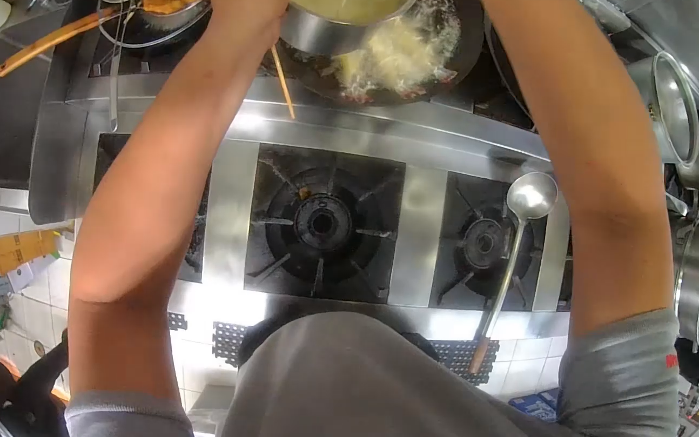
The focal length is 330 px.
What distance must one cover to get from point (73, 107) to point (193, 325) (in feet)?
3.874

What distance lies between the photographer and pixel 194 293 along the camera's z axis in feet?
4.530

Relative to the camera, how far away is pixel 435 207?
2.310 feet

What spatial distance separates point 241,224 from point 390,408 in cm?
51.3

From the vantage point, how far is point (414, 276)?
2.302ft

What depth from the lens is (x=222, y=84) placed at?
0.751ft

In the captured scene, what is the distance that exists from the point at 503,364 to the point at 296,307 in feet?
5.144

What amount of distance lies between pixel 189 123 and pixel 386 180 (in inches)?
20.15

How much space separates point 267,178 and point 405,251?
1.066 feet

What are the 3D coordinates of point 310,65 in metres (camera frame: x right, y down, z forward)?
(-0.058, -0.237, 0.474)

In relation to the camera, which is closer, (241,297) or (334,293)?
(334,293)

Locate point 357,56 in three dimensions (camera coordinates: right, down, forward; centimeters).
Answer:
(1.6, -26.0, 48.9)

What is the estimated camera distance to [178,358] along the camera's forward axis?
1.423 m

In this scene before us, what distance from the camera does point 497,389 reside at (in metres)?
1.691

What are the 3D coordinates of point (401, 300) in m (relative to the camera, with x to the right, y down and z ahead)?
(0.113, 0.176, 0.701)

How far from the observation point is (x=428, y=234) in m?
0.707

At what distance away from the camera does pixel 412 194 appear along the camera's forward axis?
2.289ft

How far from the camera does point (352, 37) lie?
0.382 m

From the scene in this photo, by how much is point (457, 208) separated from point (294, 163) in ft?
1.202
